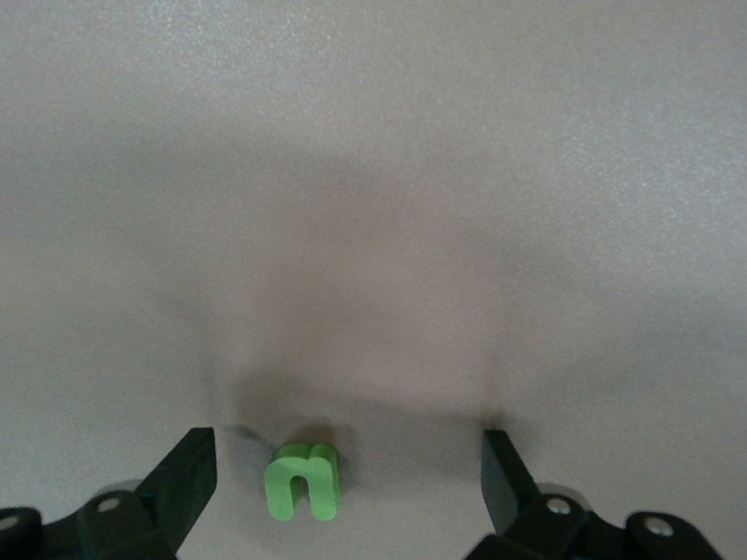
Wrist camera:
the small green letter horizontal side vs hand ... left
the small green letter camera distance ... 15 cm
